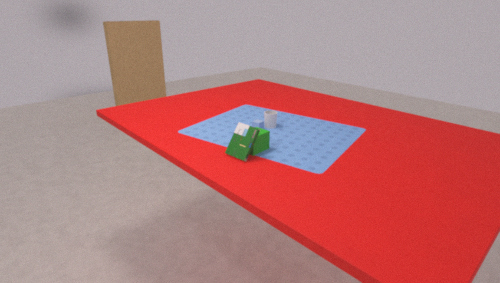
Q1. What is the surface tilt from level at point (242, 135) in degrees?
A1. 53

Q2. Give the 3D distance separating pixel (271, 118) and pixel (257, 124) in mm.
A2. 59

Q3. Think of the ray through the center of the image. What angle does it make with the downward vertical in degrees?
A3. 67

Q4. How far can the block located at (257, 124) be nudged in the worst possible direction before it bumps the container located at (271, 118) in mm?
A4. 16

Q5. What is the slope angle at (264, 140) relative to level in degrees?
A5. 90

